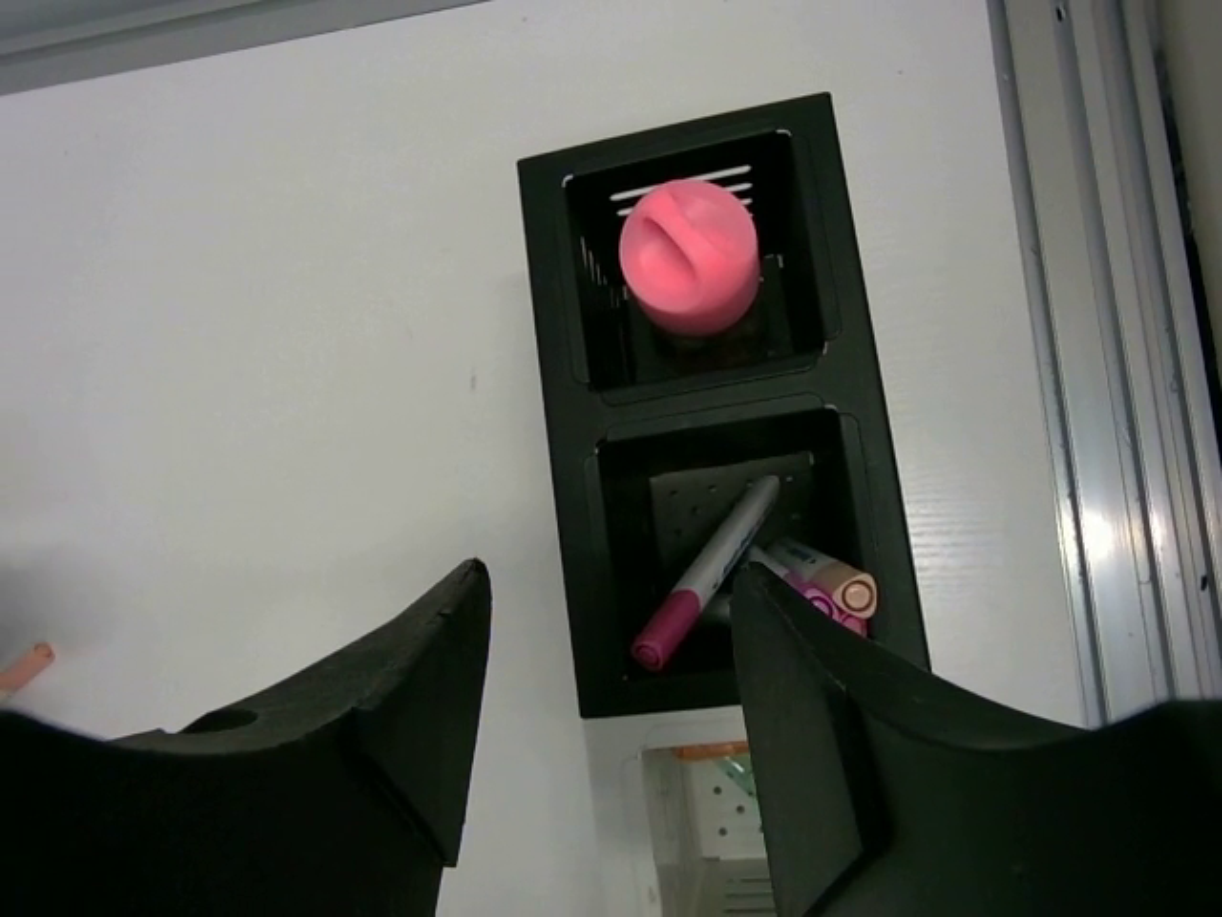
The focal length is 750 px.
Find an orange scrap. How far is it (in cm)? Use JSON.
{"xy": [23, 661], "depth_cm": 41.4}
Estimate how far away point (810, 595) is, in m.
0.211
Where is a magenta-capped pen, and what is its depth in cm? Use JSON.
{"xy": [703, 575], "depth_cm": 25.6}
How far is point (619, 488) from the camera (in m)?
0.266
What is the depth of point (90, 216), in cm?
44.2
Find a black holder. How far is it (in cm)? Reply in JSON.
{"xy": [577, 432], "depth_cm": 24.2}
